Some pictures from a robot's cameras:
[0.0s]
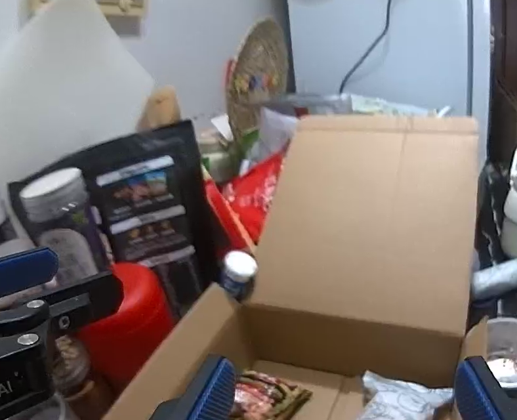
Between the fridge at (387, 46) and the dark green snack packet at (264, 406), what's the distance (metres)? Roughly 0.87 m.
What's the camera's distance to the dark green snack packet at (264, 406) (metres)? Roughly 0.35 m.
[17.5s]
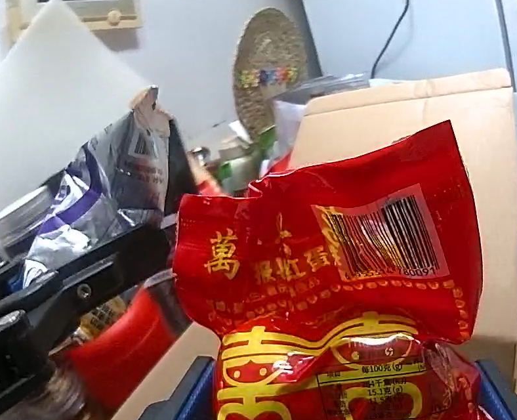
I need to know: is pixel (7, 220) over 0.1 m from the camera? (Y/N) Y.
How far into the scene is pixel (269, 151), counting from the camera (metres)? Roughly 0.64 m.
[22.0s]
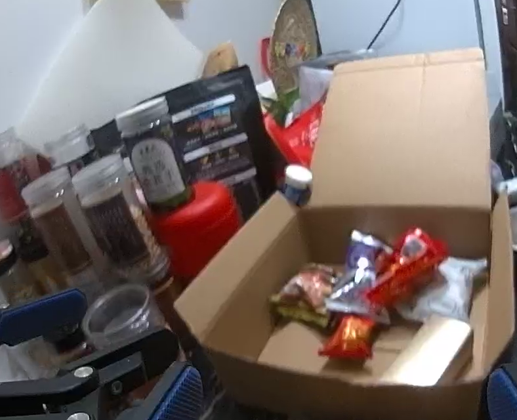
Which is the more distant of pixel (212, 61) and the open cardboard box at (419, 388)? Pixel (212, 61).
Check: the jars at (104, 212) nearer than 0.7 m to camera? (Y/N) Y.
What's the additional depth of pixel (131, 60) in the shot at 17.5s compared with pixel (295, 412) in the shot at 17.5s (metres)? Roughly 0.54 m.
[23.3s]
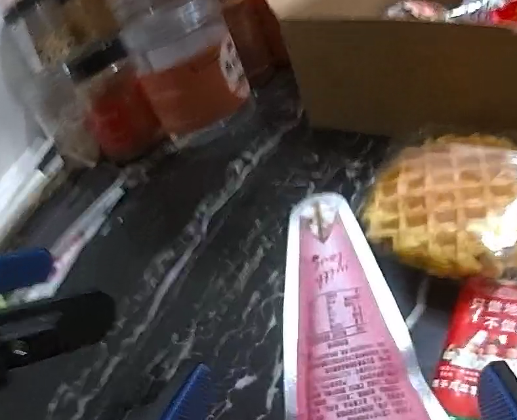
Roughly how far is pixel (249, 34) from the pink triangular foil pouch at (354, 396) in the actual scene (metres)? Roughly 0.32 m.
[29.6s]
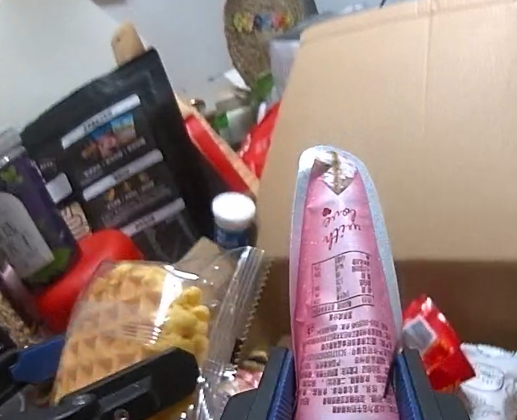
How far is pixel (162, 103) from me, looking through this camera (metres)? Roughly 0.34 m.
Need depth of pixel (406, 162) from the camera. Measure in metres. Roughly 0.27 m.
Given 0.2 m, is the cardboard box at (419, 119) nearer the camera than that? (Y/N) N.
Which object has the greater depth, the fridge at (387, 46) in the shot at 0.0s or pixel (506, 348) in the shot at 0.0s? The fridge at (387, 46) in the shot at 0.0s.
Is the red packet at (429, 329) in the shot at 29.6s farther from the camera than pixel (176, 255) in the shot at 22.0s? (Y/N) N.
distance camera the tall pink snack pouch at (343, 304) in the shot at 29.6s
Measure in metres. Roughly 0.12 m.
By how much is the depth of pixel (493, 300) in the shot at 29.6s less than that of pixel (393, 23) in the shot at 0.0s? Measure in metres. 0.66 m.
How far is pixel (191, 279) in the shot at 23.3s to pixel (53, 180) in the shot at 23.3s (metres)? Roughly 0.23 m.
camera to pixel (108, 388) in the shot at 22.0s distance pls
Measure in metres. Roughly 0.12 m.
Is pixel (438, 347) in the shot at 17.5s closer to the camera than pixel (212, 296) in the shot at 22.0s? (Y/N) Y.
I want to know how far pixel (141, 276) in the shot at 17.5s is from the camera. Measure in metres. Roughly 0.14 m.
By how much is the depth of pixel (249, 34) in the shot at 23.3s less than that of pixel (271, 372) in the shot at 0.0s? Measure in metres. 0.09 m.
